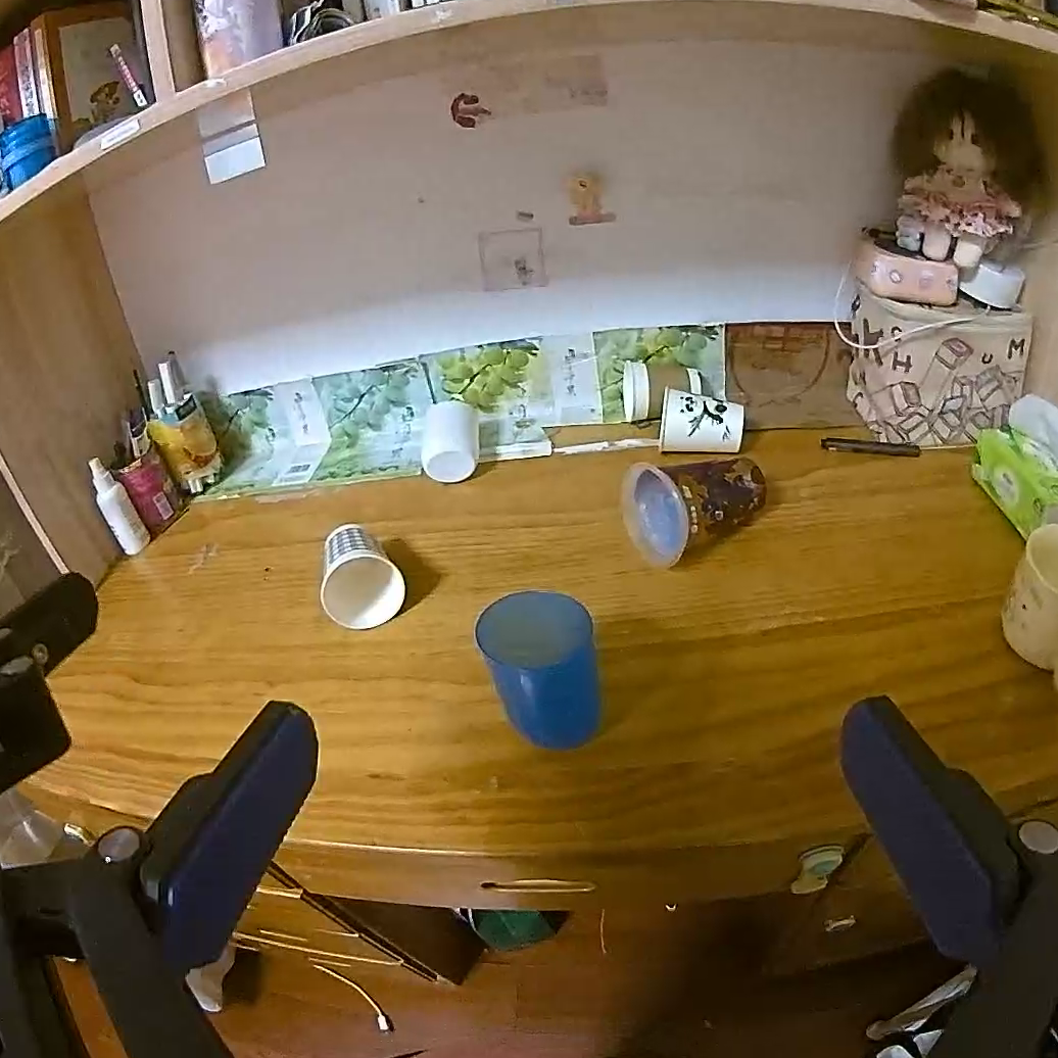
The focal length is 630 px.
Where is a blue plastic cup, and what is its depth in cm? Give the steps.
Location: (542, 680)
Edges: (491, 677), (598, 663)
Size in the image = √((598 − 491)² + (677 − 663)²) = 108 px
Actual size ≈ 6.3 cm
Depth = focal length × actual size / size in the image = 630 × 6.3 / 108 = 36.8 cm
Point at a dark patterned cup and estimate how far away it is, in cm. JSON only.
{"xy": [690, 507], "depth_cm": 49.5}
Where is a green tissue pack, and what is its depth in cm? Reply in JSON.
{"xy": [1038, 476], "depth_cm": 46.9}
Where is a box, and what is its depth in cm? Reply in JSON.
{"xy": [941, 374], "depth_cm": 57.2}
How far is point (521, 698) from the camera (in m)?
0.37
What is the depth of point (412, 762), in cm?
40.7
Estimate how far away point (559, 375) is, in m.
0.74
